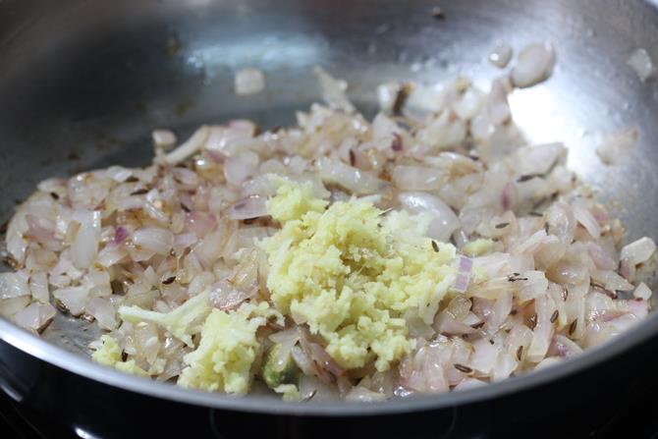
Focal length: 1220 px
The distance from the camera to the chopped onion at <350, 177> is 36.2 cm.
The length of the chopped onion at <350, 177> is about 2.2 cm.
